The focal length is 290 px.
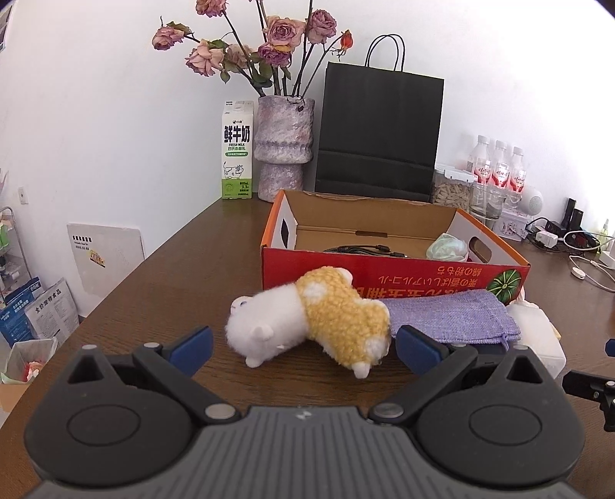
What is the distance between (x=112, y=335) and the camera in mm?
235

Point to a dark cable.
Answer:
(369, 250)

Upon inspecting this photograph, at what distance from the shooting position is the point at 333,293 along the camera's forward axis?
0.749 feet

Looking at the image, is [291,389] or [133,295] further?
[133,295]

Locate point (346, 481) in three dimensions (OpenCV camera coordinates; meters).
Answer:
(0.007, 0.039, 0.038)

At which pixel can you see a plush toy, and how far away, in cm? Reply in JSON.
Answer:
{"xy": [311, 319], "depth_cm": 22.3}

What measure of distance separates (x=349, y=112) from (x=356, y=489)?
1.977 ft

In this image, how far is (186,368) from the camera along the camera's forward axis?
106 mm

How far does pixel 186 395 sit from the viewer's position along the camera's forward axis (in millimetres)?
63

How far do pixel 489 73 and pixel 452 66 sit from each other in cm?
10.9

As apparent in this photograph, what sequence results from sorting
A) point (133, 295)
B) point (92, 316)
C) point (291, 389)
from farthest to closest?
point (133, 295) → point (92, 316) → point (291, 389)

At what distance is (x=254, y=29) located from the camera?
1.776 ft

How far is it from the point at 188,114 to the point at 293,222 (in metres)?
0.48

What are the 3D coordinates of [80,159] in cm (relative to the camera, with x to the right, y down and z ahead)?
(-79.2, -34.4, 73.8)

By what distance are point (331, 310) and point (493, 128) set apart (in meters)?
0.70

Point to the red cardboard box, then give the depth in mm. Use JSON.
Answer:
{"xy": [384, 275], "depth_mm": 277}

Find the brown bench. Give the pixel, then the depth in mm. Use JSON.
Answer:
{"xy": [185, 269], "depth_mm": 360}

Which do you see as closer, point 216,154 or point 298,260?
point 298,260

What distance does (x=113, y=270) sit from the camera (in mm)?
919

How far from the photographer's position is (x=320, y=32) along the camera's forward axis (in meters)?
0.40

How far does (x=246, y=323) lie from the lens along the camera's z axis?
0.707ft
